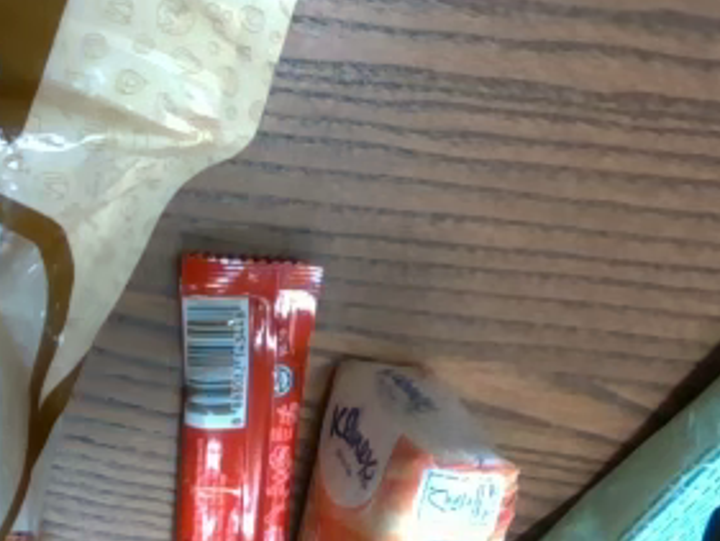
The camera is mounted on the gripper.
Out of the spot at pixel column 536, row 321 and the spot at pixel column 14, row 460, which is closer in? Use a full sentence.
Of the spot at pixel column 536, row 321 and the spot at pixel column 14, row 460, the lower depth value goes to the spot at pixel column 14, row 460.
how far the spot at pixel column 698, row 370 from the spot at pixel column 183, row 1
Report lengths in cm. Use a full sentence.
Taking depth into account, the spot at pixel column 698, row 370 and the spot at pixel column 183, row 1 are 18.4 cm apart.
How far back from the lens is the spot at pixel column 290, row 103 in cm? Use a full sentence.
The camera is separated from the spot at pixel column 290, row 103 by 19.5 cm.
Is the camera closer to the spot at pixel column 698, row 370 than to the spot at pixel column 67, row 1? Answer yes or no.
No
